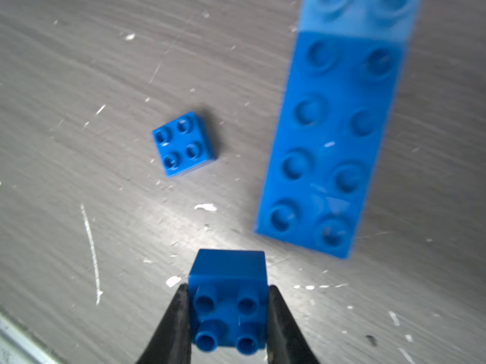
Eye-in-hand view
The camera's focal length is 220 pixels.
Input: A list of the two items meant to run from right to left was accidentally written left to right. Which item heads that mistaken list, the wider light blue brick at (366, 8) or the small blue brick at (228, 285)?
Output: The small blue brick.
Input: Cutting the photo along a vertical line between the small blue brick at (228, 285) and the wider light blue brick at (366, 8), which half, left or right, would the wider light blue brick at (366, 8) end up in?
Output: Right.
